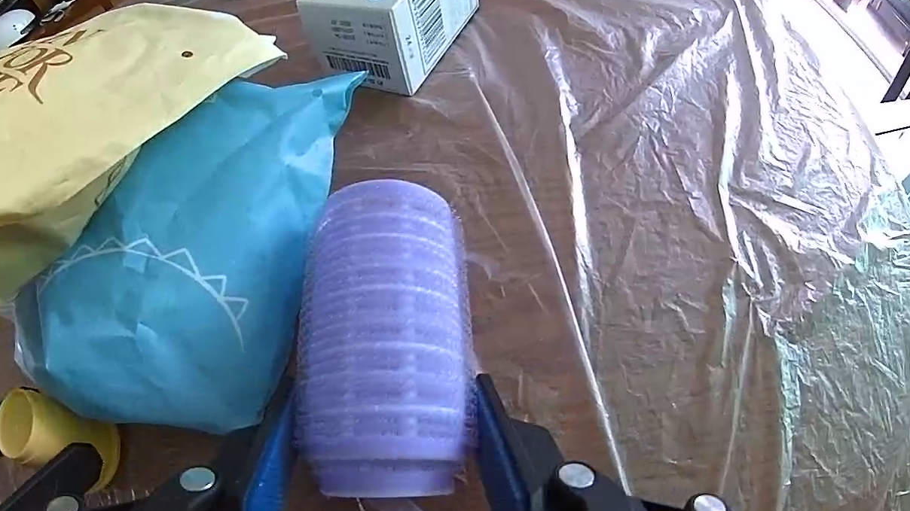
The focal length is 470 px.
the blue bag at (165, 318) depth from viewpoint:
10.9 centimeters
required jaw opening for the purple roller:
3.9 centimeters
the yellow paper bag at (1, 179) depth:
6.6 centimeters
